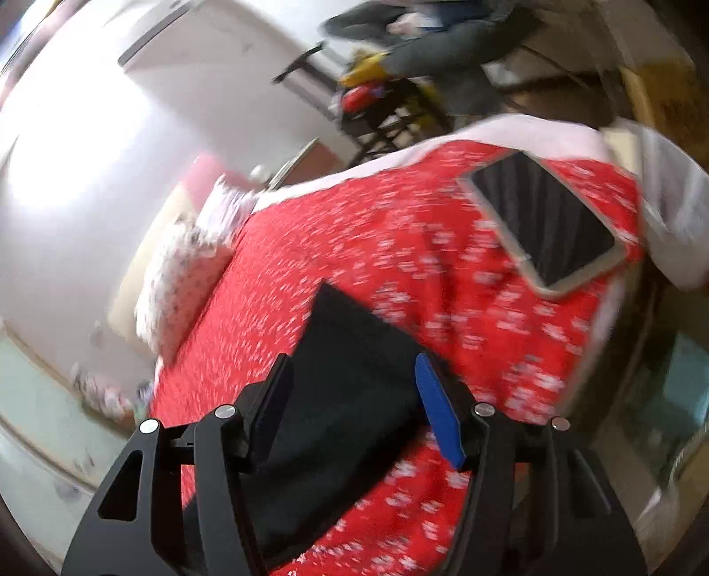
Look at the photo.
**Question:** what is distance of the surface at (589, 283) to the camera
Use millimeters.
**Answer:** About 111mm.

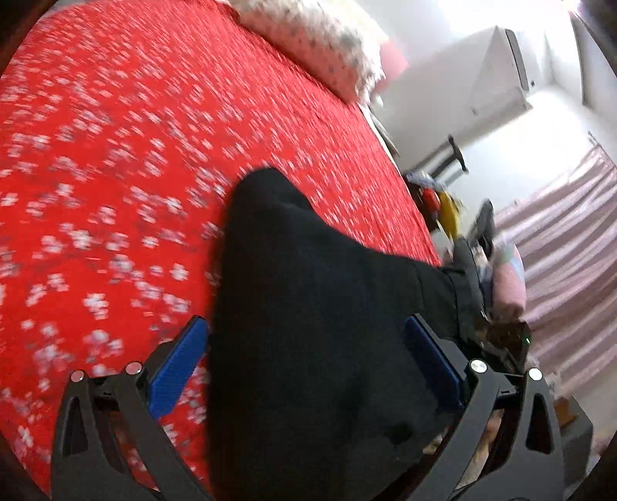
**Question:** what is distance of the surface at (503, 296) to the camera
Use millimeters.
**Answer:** About 1022mm.

